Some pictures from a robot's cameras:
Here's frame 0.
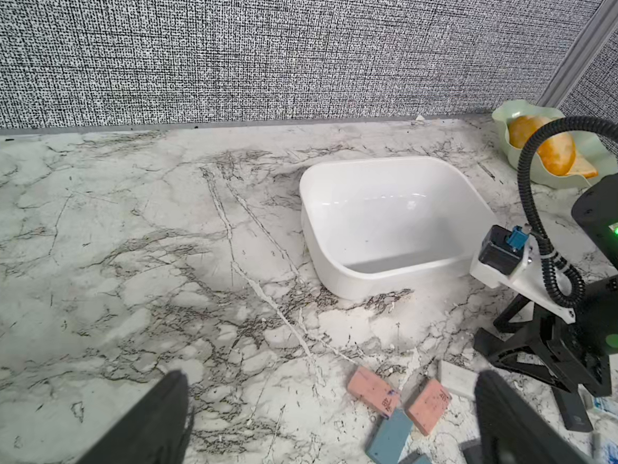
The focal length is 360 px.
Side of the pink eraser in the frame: right.
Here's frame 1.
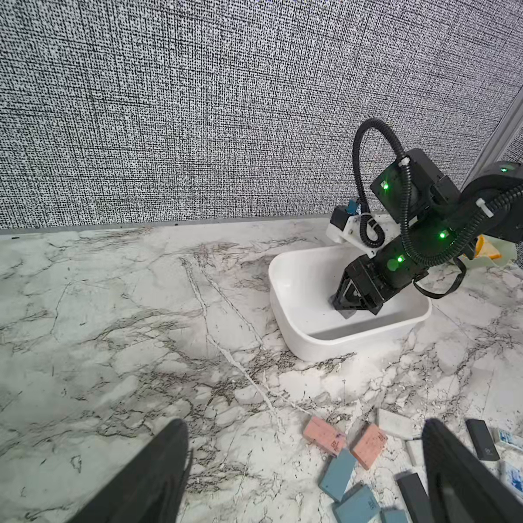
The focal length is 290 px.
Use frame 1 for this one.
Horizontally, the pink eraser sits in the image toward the right.
